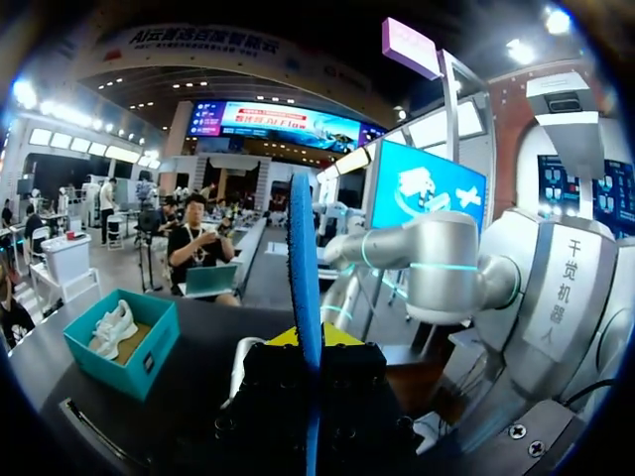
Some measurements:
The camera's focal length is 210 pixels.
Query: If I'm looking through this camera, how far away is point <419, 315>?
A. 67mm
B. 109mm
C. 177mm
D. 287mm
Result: D. 287mm
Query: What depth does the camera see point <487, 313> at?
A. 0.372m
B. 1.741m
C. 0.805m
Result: A. 0.372m
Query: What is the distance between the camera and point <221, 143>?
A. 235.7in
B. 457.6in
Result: A. 235.7in
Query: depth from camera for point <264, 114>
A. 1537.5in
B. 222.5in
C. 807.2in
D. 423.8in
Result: B. 222.5in
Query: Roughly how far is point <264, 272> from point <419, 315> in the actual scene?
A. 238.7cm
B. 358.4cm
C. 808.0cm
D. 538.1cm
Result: B. 358.4cm
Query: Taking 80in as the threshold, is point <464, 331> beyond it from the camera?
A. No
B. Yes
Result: A. No
